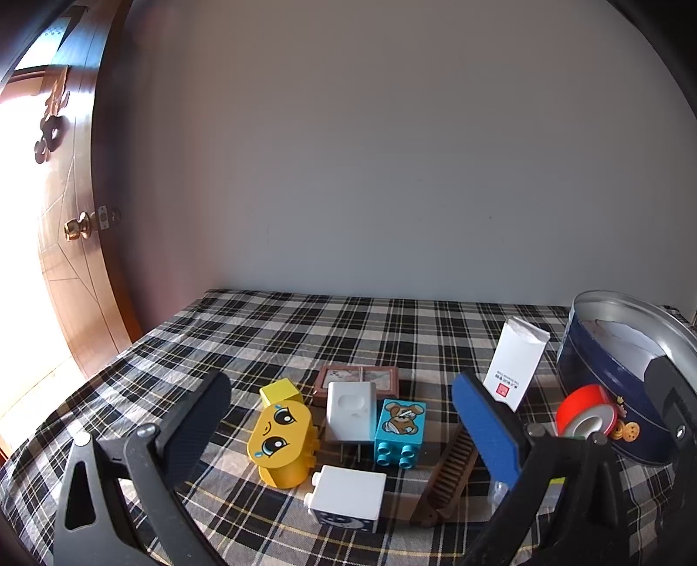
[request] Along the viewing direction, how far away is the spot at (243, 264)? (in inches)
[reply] 18.9 in
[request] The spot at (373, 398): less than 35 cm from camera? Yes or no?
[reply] Yes
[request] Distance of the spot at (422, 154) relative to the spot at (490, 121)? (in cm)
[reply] 12.4 cm
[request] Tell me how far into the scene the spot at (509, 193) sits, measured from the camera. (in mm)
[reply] 317 mm
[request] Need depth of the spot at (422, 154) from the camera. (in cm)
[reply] 33.3 cm
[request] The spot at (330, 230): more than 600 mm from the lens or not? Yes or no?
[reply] No
